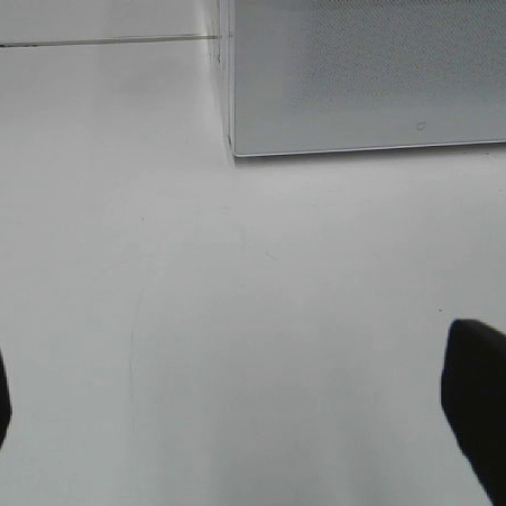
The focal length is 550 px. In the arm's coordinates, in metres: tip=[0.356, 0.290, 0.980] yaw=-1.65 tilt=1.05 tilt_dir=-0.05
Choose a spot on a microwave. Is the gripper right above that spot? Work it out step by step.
Microwave: pixel (324, 75)
Where the gripper would land: below the picture
Error right in the picture ~ 0.080 m
Error up in the picture ~ 0.353 m
Picture right, in the arm's axes = (cos(yaw), sin(yaw)) = (cos(-1.65), sin(-1.65)) = (-0.079, -0.997)
Picture up, in the arm's axes = (-sin(yaw), cos(yaw)) = (0.997, -0.079)
Move = error right * picture right + error up * picture up = 0.080 * (-0.079, -0.997) + 0.353 * (0.997, -0.079) = (0.346, -0.108) m
Target = tip + move = (0.356, 0.290) + (0.346, -0.108) = (0.702, 0.182) m
Distance to move = sqrt(0.346**2 + (-0.108)**2) = 0.362 m
Lined up (within 0.02 m)? 0.362 >= 0.02, so no
